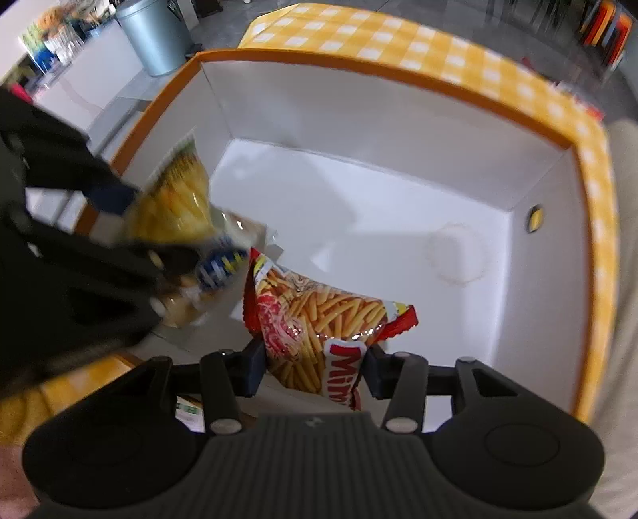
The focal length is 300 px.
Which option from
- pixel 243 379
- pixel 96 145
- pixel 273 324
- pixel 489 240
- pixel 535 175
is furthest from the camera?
pixel 96 145

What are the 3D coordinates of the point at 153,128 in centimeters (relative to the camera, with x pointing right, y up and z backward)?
(-12.0, 9.7, -18.0)

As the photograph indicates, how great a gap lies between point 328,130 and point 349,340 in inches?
7.49

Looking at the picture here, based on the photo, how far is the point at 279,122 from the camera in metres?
0.254

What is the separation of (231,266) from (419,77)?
0.567ft

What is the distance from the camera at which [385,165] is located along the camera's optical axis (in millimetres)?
265

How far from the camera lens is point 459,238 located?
244 millimetres

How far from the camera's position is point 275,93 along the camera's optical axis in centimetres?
21.9

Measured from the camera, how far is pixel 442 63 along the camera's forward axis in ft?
1.083

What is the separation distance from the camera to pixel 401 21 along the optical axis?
14.80 inches

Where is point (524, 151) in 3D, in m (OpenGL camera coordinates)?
(0.156, 0.083, -0.178)

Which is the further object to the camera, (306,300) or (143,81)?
(143,81)

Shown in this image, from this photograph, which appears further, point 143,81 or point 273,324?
point 143,81

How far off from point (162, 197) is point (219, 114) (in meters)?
0.163

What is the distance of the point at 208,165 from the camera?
10.48 inches

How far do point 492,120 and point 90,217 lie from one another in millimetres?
278

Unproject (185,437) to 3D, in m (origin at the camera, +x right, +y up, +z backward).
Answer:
(-0.027, -0.036, -0.049)

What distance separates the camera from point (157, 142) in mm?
189

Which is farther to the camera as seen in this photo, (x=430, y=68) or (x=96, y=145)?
(x=96, y=145)

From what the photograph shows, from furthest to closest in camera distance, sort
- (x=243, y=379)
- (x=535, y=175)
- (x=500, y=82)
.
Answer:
(x=500, y=82) > (x=535, y=175) > (x=243, y=379)

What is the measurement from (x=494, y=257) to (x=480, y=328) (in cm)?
6.5

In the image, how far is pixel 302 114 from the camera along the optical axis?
0.773 ft

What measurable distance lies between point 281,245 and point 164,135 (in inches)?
5.29
